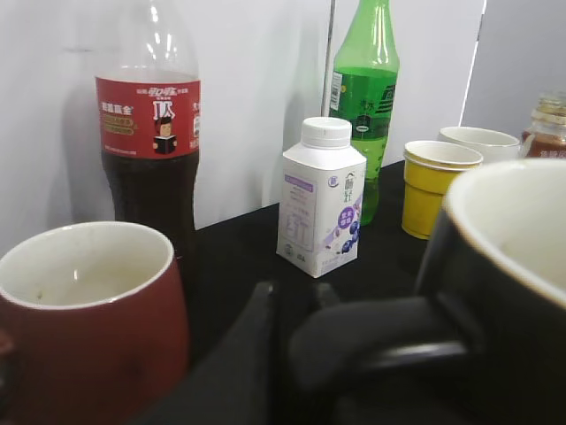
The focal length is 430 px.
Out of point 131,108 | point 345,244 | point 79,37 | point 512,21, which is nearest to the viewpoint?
point 131,108

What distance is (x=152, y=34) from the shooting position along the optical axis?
0.260 meters

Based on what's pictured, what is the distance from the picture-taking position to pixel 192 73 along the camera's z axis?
0.274 m

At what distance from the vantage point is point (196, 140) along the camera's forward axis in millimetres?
281

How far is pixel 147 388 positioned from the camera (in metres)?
0.198

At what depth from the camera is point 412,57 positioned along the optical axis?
2.043 feet

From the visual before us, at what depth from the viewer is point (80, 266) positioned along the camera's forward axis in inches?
9.20

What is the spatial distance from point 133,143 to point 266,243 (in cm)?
17.6

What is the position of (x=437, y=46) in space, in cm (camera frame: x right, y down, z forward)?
(23.5, -23.1, 66.8)

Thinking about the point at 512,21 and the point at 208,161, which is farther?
the point at 512,21

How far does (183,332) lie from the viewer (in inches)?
8.68

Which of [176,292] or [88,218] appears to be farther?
[88,218]

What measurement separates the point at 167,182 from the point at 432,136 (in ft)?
1.945

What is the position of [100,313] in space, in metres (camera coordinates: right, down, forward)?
(-0.074, 0.047, 0.177)

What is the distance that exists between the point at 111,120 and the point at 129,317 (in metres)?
0.123

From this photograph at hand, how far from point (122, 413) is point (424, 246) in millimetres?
305

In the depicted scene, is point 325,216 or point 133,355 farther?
point 325,216

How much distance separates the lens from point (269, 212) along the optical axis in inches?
18.22

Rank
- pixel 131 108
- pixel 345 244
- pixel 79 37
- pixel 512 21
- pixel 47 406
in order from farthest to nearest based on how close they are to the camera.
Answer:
pixel 512 21, pixel 345 244, pixel 79 37, pixel 131 108, pixel 47 406

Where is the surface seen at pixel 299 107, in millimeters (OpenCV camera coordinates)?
(18, -99, 477)

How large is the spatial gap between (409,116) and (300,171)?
1.280ft

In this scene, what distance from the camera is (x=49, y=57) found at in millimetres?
289

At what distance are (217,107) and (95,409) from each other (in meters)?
0.275
